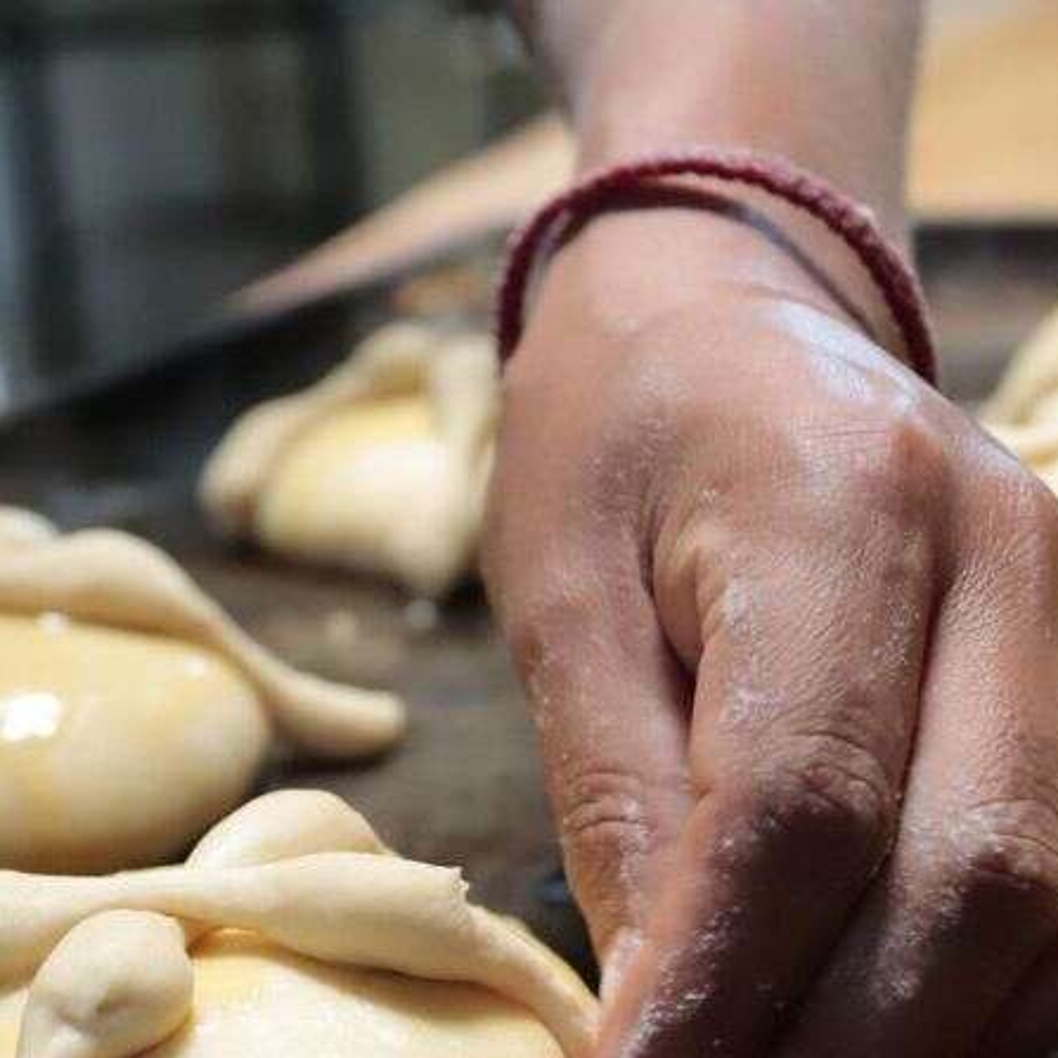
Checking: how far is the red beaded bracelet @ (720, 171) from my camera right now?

48.1cm

